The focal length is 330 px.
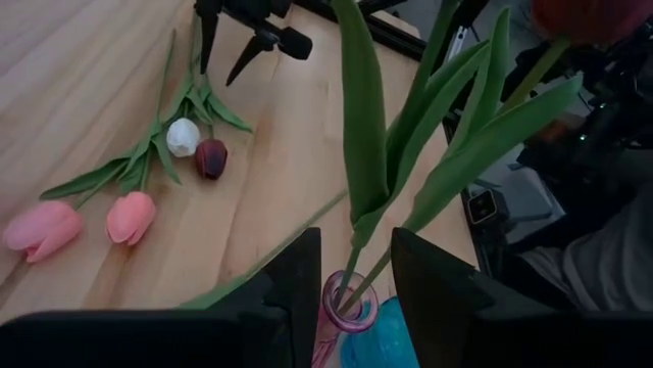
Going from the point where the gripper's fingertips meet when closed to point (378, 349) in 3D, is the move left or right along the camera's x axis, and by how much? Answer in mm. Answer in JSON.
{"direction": "right", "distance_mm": 28}

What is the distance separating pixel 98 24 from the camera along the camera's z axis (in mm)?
423

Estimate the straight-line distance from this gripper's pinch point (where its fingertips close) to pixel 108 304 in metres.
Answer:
0.25

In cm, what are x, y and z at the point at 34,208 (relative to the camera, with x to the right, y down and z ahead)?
(-24.9, 1.8, 27.7)

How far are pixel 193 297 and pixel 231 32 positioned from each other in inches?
16.69

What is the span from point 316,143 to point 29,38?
0.35 metres

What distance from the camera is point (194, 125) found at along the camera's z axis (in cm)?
36.8

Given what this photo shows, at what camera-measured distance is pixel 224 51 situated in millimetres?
496

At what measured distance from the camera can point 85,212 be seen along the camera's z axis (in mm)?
291

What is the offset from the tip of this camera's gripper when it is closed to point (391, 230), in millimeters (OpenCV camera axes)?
(71, 37, 321)

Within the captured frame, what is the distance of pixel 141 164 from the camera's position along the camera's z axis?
1.106 ft

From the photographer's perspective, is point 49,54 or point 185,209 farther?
point 49,54

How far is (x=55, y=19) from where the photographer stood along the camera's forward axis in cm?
39.8

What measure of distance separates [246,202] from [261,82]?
0.21 metres

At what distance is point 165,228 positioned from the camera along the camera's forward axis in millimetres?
313

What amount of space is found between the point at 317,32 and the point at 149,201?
0.49 meters

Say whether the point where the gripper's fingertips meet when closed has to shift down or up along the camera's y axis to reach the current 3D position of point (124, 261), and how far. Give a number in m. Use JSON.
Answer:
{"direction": "down", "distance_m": 0.045}

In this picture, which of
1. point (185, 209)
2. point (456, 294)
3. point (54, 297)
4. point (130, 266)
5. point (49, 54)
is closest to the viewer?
point (456, 294)

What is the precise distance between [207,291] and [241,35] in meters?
0.42

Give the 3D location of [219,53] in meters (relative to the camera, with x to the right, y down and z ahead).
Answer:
(-0.161, -0.198, 0.489)

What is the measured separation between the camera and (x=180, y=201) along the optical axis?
334 millimetres

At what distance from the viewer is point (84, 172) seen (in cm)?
31.1

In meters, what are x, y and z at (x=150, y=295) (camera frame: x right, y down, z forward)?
(-0.150, 0.091, 0.276)

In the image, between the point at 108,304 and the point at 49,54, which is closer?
the point at 108,304

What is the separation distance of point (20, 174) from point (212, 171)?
16.0 centimetres

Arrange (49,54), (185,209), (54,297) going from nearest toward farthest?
(54,297)
(185,209)
(49,54)

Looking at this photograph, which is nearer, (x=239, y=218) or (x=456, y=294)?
(x=456, y=294)
